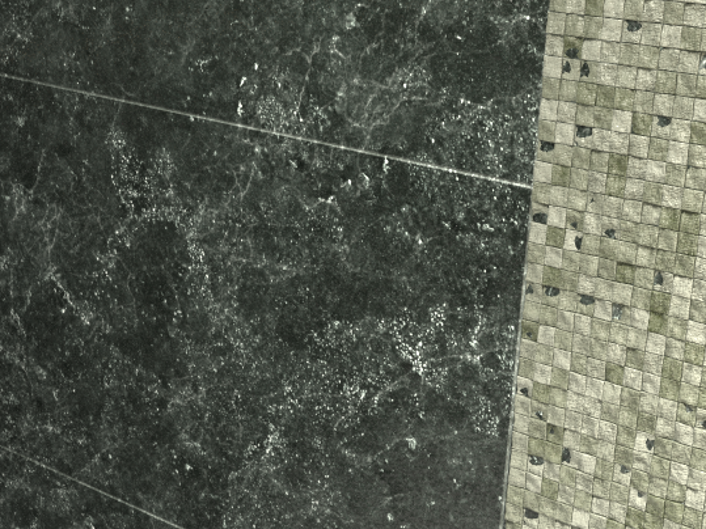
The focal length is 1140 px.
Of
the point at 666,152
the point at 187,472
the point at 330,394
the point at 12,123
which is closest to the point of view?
the point at 666,152

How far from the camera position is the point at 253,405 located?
145 cm

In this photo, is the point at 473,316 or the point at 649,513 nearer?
the point at 649,513

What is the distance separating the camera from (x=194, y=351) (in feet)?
4.96

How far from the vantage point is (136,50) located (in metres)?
1.49

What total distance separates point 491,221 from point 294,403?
14.9 inches

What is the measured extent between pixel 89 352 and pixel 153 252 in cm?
21

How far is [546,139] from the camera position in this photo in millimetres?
1110

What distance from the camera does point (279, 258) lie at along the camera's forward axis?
1.38 m

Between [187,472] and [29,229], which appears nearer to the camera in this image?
[187,472]

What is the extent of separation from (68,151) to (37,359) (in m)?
0.32

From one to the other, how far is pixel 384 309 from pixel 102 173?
0.48 meters

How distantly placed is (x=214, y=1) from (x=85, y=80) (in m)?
0.26

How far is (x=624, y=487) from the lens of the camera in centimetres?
111

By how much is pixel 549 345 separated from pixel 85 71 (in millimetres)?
744

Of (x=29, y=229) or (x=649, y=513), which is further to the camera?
(x=29, y=229)

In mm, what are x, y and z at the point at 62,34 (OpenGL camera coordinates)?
(-360, 291, -1580)

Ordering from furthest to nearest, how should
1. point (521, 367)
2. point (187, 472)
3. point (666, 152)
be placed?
point (187, 472)
point (521, 367)
point (666, 152)

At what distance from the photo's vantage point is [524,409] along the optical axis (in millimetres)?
1176

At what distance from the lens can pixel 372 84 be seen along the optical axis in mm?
1250

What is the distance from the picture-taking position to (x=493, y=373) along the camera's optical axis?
1.20m

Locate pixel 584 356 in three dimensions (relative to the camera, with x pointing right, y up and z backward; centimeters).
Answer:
(23, -9, -112)

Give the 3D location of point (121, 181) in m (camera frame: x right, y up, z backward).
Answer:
(-0.29, 0.10, -1.55)
